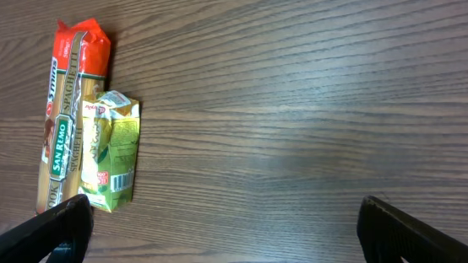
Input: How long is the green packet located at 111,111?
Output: 13.6 centimetres
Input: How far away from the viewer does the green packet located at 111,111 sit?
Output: 31.5 centimetres
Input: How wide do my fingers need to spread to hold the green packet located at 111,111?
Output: 5.9 centimetres
